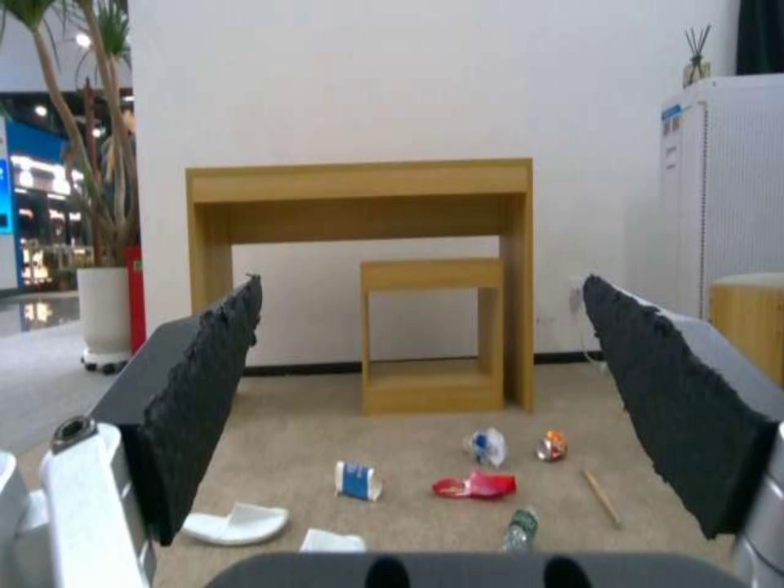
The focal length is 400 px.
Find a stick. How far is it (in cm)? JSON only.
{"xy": [600, 495], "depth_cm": 104.4}
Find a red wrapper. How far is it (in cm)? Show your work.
Pixel: (480, 484)
Edges: (434, 484), (515, 485)
Apparent size = sqrt((515 - 434)**2 + (485 - 484)**2) = 81 px
True size ~ 22.0 cm
Depth = focal length * true size / apparent size = 400 * 22.0 / 81 = 108.6 cm
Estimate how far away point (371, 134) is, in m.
2.14
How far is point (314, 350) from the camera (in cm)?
219.9
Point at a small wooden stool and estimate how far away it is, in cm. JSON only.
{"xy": [417, 385], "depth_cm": 166.1}
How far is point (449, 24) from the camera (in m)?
2.11
